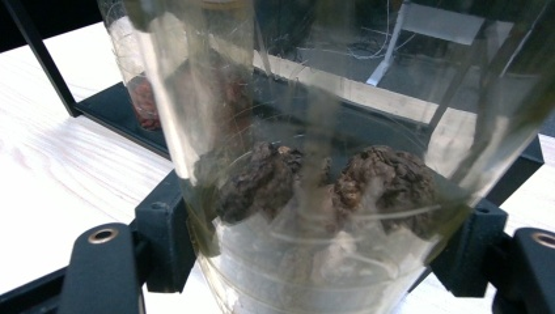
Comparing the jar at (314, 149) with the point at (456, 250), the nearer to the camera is the jar at (314, 149).
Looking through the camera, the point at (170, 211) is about 69 millimetres away.
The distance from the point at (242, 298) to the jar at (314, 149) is 50 millimetres.
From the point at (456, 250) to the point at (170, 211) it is 72 millimetres.
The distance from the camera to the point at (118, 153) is 296 millimetres.
